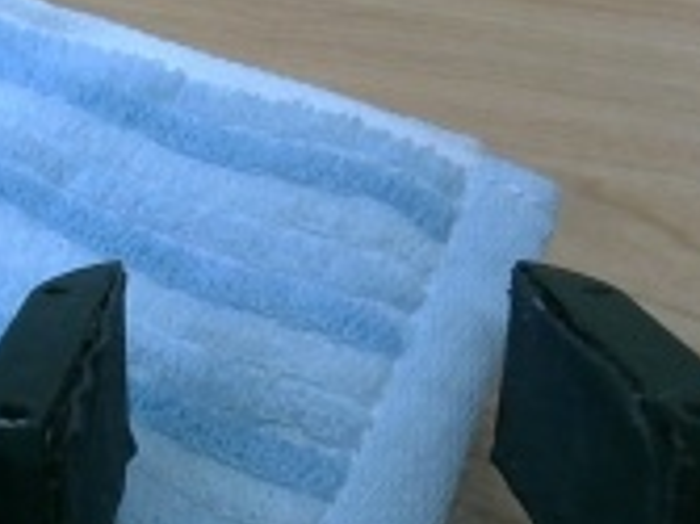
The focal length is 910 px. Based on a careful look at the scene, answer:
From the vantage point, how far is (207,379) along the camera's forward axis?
0.11 metres

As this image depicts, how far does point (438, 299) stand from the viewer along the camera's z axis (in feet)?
0.37

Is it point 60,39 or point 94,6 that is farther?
point 94,6

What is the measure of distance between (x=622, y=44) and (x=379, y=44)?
41mm

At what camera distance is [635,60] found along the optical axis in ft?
0.52

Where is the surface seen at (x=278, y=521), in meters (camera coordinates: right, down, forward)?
(-0.008, 0.029, 0.099)

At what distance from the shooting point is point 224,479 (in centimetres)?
10.2

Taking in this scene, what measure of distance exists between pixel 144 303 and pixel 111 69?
37 millimetres

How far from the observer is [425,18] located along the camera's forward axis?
164 millimetres

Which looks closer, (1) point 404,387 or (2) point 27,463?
(2) point 27,463

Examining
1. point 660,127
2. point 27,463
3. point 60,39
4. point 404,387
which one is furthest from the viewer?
point 660,127

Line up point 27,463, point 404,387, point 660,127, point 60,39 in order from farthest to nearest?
point 660,127, point 60,39, point 404,387, point 27,463

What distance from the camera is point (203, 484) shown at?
4.01 inches

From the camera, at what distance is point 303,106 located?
0.408ft

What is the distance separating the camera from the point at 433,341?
0.11m

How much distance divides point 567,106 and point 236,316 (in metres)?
0.07

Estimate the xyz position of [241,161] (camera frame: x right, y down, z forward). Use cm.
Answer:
(-1.5, -1.3, 12.1)

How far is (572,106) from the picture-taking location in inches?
6.06

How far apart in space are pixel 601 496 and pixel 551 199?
0.164 ft

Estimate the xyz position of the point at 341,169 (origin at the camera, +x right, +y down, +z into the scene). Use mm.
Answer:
(-2, -12, 120)

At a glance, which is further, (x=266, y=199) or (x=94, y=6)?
(x=94, y=6)

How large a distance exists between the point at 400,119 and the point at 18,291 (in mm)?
55

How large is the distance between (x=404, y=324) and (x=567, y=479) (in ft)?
0.10
